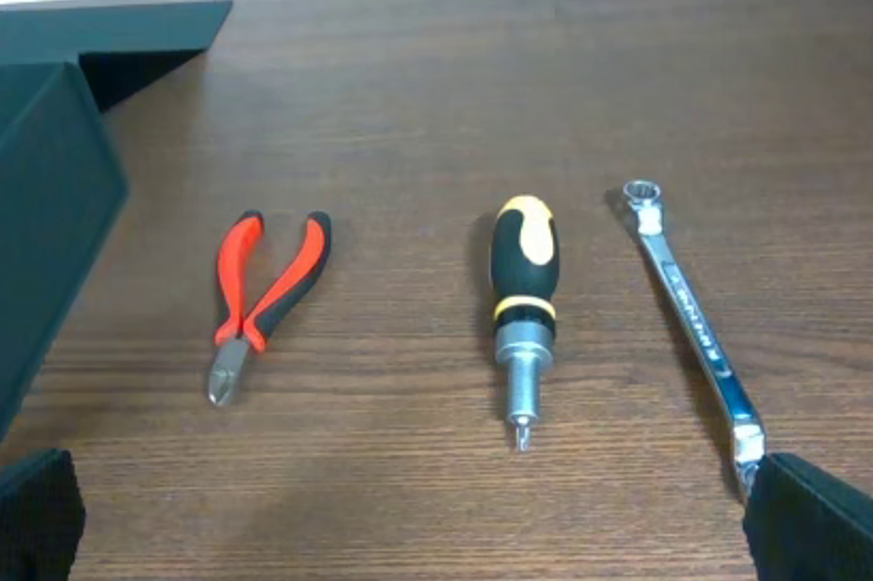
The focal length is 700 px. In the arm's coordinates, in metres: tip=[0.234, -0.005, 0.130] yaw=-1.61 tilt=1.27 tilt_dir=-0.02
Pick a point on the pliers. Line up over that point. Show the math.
Pliers: pixel (240, 338)
Going straight down, the gripper lands: below the picture
Error right in the picture: about -0.081 m
Error up in the picture: about 0.138 m
Picture right, in the arm's axes = (cos(yaw), sin(yaw)) = (cos(-1.61), sin(-1.61)) = (-0.039, -0.999)
Picture up, in the arm's axes = (-sin(yaw), cos(yaw)) = (0.999, -0.039)
Move = error right * picture right + error up * picture up = -0.081 * (-0.039, -0.999) + 0.138 * (0.999, -0.039) = (0.141, 0.076) m
New position = tip + move = (0.234, -0.005) + (0.141, 0.076) = (0.375, 0.071) m
Distance to move = sqrt(0.141^2 + 0.076^2) = 0.160 m
Lined up to begin with (within 0.02 m)? 0.160 >= 0.02, so no
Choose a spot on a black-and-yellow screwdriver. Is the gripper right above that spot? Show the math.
Black-and-yellow screwdriver: pixel (526, 253)
Going straight down, the gripper lands: below the picture
Error right in the picture: about 0.040 m
Error up in the picture: about 0.163 m
Picture right, in the arm's axes = (cos(yaw), sin(yaw)) = (cos(-1.61), sin(-1.61)) = (-0.039, -0.999)
Picture up, in the arm's axes = (-sin(yaw), cos(yaw)) = (0.999, -0.039)
Move = error right * picture right + error up * picture up = 0.040 * (-0.039, -0.999) + 0.163 * (0.999, -0.039) = (0.161, -0.046) m
New position = tip + move = (0.234, -0.005) + (0.161, -0.046) = (0.395, -0.051) m
Distance to move = sqrt(0.161^2 + (-0.046)^2) = 0.167 m
Lined up (within 0.02 m)? 0.167 >= 0.02, so no
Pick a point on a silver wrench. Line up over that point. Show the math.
Silver wrench: pixel (643, 191)
Going straight down, the gripper lands: below the picture
Error right in the picture: about 0.108 m
Error up in the picture: about 0.229 m
Picture right, in the arm's axes = (cos(yaw), sin(yaw)) = (cos(-1.61), sin(-1.61)) = (-0.039, -0.999)
Picture up, in the arm's axes = (-sin(yaw), cos(yaw)) = (0.999, -0.039)
Move = error right * picture right + error up * picture up = 0.108 * (-0.039, -0.999) + 0.229 * (0.999, -0.039) = (0.225, -0.117) m
New position = tip + move = (0.234, -0.005) + (0.225, -0.117) = (0.459, -0.122) m
Distance to move = sqrt(0.225^2 + (-0.117)^2) = 0.254 m
Lined up to begin with (within 0.02 m)? 0.254 >= 0.02, so no
